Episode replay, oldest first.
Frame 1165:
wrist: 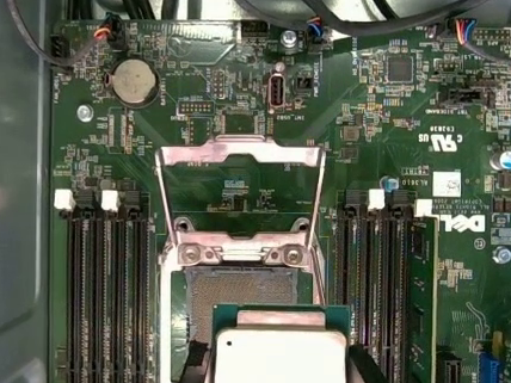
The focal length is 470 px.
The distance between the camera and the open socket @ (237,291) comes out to 21.9 centimeters.
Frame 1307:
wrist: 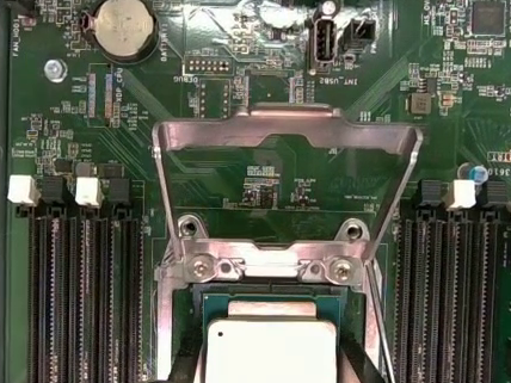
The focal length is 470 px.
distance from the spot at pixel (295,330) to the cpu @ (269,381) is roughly 1.9 centimeters
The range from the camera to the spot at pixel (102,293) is 16.1 centimeters.
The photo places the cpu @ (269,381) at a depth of 15.8 centimeters.
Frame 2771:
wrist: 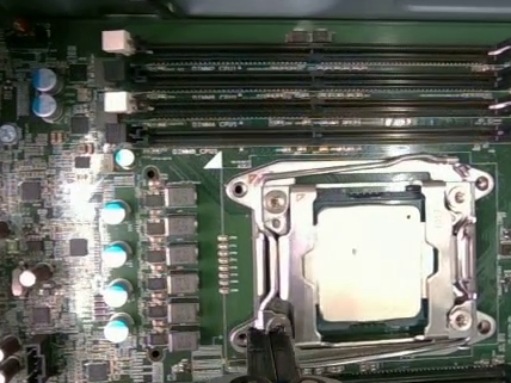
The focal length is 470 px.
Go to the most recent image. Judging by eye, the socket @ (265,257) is 17.6 centimeters from the camera.
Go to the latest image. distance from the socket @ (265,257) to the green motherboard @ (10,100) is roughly 11.0 centimeters
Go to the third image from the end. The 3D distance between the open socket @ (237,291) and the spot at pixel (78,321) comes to 7.6 centimeters.
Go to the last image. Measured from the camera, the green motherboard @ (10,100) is 16.9 centimeters away.
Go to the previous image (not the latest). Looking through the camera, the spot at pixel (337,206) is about 16.5 centimeters away.
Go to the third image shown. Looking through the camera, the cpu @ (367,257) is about 17.5 centimeters away.
